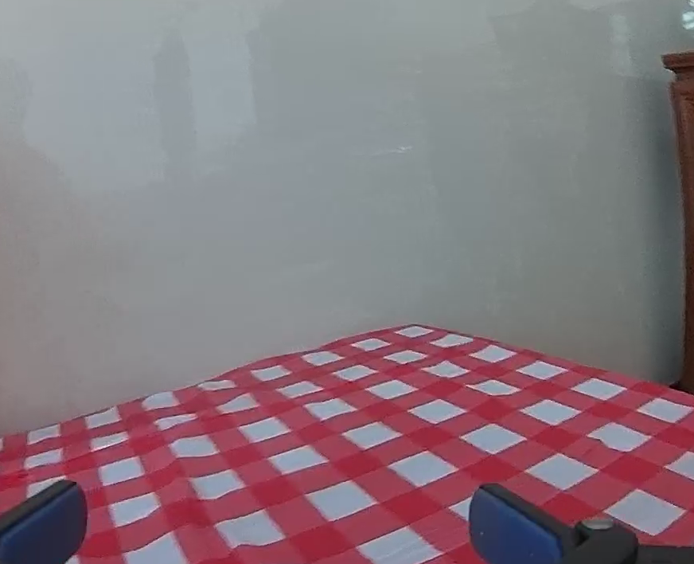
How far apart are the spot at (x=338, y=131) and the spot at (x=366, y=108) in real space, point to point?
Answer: approximately 4.6 centimetres
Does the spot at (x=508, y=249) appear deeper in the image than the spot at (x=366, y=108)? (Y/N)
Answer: Y
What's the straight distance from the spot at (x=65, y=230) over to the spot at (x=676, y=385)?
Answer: approximately 102.5 centimetres
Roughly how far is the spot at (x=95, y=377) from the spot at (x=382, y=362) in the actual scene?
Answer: approximately 27.3 centimetres
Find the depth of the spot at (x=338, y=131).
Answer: approximately 63.2 centimetres
